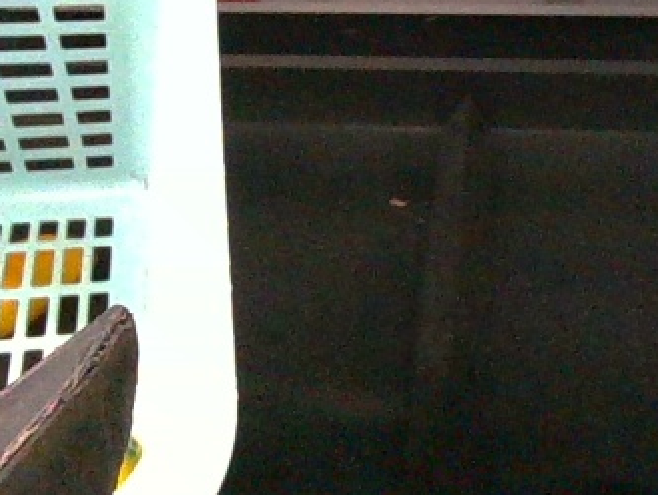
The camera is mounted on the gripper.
Q1. Say the depth of the lemon at (44, 262).
A1. ~384 mm

Q2. Left/right offset of the lemon at (44, 262) with respect to the end effector?
A2. Left 180 mm

